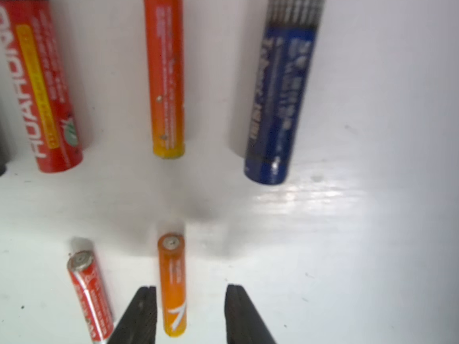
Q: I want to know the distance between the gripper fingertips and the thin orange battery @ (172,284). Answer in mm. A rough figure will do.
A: 10 millimeters
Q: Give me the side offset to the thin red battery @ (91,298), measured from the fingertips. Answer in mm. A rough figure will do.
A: 41 millimeters left
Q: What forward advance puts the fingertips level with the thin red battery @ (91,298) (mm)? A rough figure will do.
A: 7 millimeters
